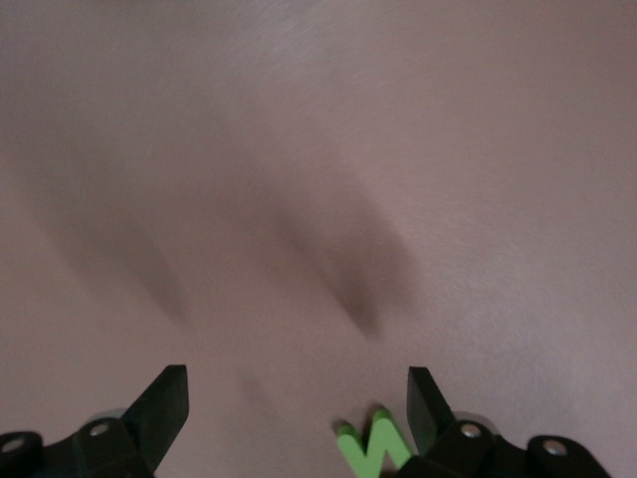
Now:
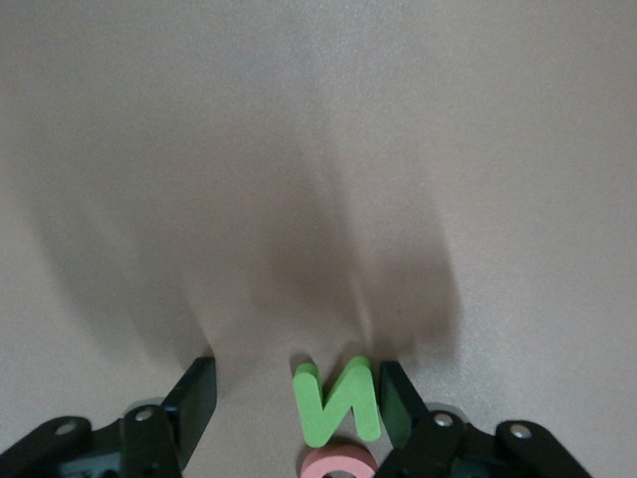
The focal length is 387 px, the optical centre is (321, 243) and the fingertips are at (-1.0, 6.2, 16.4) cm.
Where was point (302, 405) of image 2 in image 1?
[350, 458]
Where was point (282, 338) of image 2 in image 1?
[317, 401]
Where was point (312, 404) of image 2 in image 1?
[356, 456]
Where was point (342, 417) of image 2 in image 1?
[381, 460]
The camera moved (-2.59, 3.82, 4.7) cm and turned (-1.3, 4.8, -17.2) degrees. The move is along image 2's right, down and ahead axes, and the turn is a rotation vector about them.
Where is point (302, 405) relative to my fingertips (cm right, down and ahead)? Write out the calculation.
Match in image 1: (350, 458)
Lens distortion: small
Corrected for the turn = (350, 458) rotated by (1.3, -4.8, 17.2) degrees = (255, 442)
Shift in x = 255 - 302 = -47 px
Pixels from centre = 255 - 321 = -66 px
Depth = (focal length * move right - pixels from centre * move ahead) / shift = (387 * (-2.59) - (-66) * 4.7) / (-47) = (-1002.33 - (-310.2)) / (-47) = -692.13 / (-47) = 14.7 cm
Right of the camera = (x - centre x) * depth / focal length = (302 - 321) * 14.7 / 387 = -0.7 cm
Down from the camera = (y - centre y) * depth / focal length = (405 - 243) * 14.7 / 387 = 6.2 cm
Offset = (right, down, depth) - fingertips = (-0.7, 6.2, 14.7) - (-1.0, 6.2, 16.4) = (0.3, 0.0, -1.7) cm
Would closing now pinch that exact spot? yes
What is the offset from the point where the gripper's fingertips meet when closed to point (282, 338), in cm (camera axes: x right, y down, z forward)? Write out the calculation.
Match in image 1: (317, 401)
Lens distortion: small
Corrected for the turn = (317, 401) rotated by (1.3, -4.8, 17.2) degrees = (240, 379)
Shift in x = 240 - 282 = -42 px
Pixels from centre = 240 - 321 = -81 px
Depth = (focal length * move right - pixels from centre * move ahead) / shift = (387 * (-2.59) - (-81) * 4.7) / (-42) = (-1002.33 - (-380.7)) / (-42) = -621.63 / (-42) = 14.8 cm
Right of the camera = (x - centre x) * depth / focal length = (282 - 321) * 14.8 / 387 = -1.5 cm
Down from the camera = (y - centre y) * depth / focal length = (338 - 243) * 14.8 / 387 = 3.6 cm
Offset = (right, down, depth) - fingertips = (-1.5, 3.6, 14.8) - (-1.0, 6.2, 16.4) = (-0.5, -2.6, -1.6) cm
Would closing now pinch that exact spot? no
